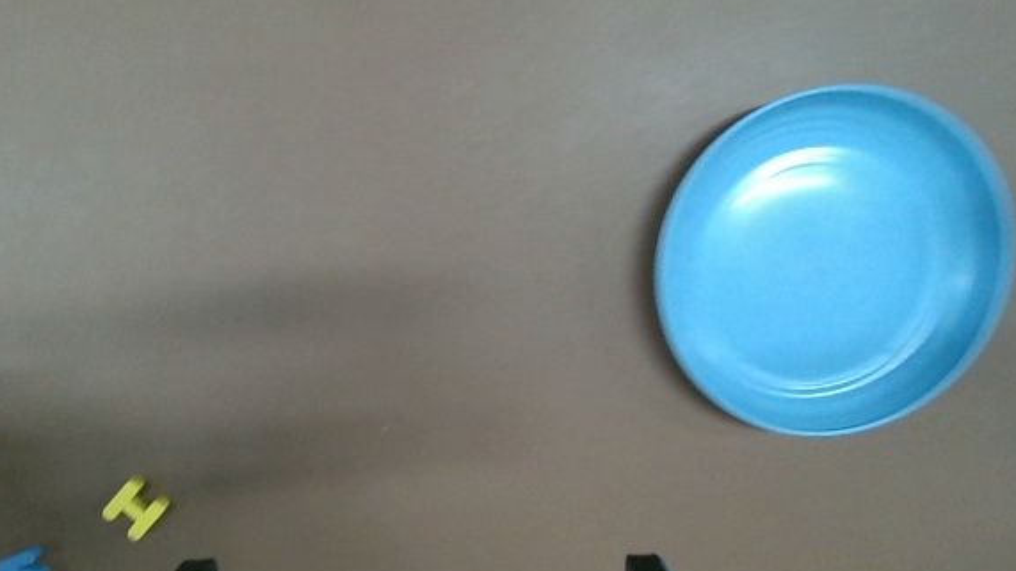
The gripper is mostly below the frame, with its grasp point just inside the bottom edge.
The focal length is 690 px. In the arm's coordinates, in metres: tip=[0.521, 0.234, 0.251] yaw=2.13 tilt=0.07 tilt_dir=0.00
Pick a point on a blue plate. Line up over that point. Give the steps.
Blue plate: at (835, 255)
Spot straight below the gripper: (462, 341)
Error right in the image ≈ 0.221 m
Error up in the image ≈ 0.051 m
Image right, in the arm's axes = (cos(yaw), sin(yaw)) = (cos(2.13), sin(2.13)) = (-0.531, 0.848)
Image up, in the arm's axes = (-sin(yaw), cos(yaw)) = (-0.848, -0.531)
Move = error right * image right + error up * image up = 0.221 * (-0.531, 0.848) + 0.051 * (-0.848, -0.531) = (-0.161, 0.160) m
Target = tip + move = (0.521, 0.234) + (-0.161, 0.160) = (0.360, 0.394) m
Distance to move = sqrt((-0.161)^2 + 0.160^2) = 0.227 m
Lined up before moving (within 0.02 m)? 0.227 >= 0.02, so no
